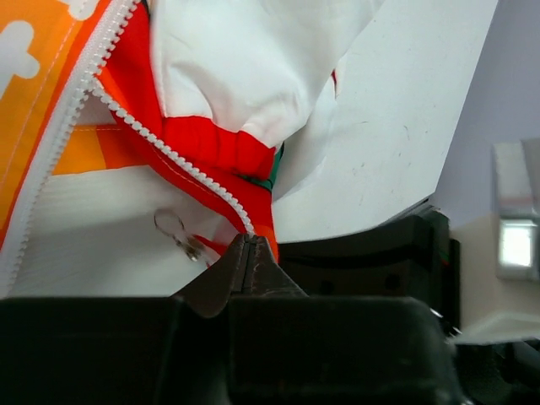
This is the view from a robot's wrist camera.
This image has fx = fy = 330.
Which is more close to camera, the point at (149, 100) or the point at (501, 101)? The point at (149, 100)
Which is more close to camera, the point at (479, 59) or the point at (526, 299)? The point at (526, 299)
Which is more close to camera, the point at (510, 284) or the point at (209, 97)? The point at (510, 284)
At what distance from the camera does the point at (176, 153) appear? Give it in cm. 15 cm
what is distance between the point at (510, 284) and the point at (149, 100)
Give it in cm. 16 cm
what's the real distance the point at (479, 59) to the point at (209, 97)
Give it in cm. 62 cm
